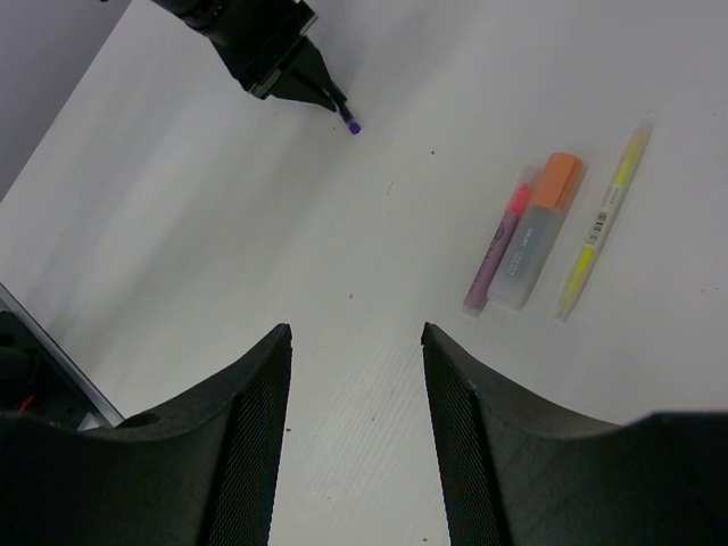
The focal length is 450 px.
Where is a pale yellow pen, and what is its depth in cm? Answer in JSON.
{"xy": [607, 213], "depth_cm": 29.8}
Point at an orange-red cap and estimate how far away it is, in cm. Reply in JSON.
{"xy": [560, 179], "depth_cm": 30.7}
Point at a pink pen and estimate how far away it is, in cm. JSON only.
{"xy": [476, 298], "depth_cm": 31.5}
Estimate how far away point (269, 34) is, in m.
0.336
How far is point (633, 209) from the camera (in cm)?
29.9
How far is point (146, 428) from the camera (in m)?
0.069
